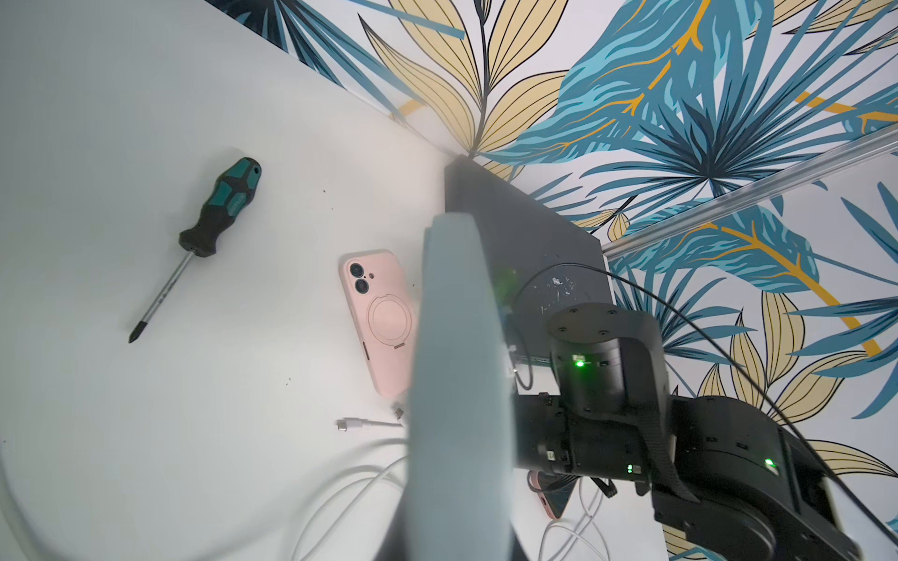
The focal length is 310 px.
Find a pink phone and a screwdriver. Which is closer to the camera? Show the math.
Pink phone: pixel (372, 277), depth: about 36.2 cm
Screwdriver: pixel (235, 183), depth: about 27.8 cm
Comparison: 27.8 < 36.2
Answer: screwdriver
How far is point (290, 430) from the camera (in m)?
0.274
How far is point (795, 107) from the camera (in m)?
0.512
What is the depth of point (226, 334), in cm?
26.5
